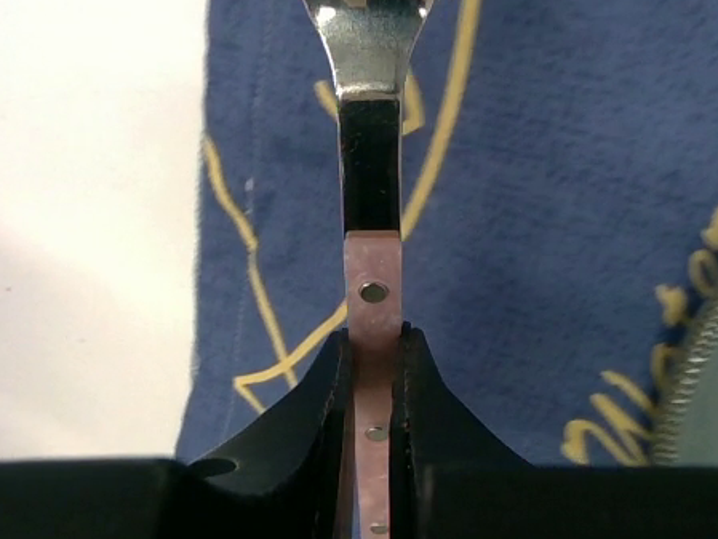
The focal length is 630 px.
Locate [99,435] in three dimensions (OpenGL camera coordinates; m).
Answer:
(-0.123, -0.079, -0.310)

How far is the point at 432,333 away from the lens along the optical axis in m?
0.189

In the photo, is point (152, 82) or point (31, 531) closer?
point (31, 531)

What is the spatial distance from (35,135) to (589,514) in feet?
0.893

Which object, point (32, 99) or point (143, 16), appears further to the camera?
point (32, 99)

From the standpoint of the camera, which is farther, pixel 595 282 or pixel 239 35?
pixel 239 35

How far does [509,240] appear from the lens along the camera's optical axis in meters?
0.166

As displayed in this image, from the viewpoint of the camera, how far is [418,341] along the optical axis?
5.16 inches

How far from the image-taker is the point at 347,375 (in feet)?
0.363

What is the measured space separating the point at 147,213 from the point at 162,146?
2.9cm

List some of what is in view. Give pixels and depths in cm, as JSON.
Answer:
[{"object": "mat", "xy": [592, 111], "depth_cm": 14.4}]

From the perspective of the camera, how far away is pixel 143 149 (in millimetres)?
232

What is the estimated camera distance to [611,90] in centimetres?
14.0

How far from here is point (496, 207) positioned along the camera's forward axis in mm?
165

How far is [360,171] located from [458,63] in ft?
0.194

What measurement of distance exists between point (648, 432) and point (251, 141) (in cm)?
14.4

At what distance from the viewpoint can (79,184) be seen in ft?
0.839

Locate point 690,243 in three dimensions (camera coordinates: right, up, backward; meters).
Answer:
(0.078, 0.006, -0.143)
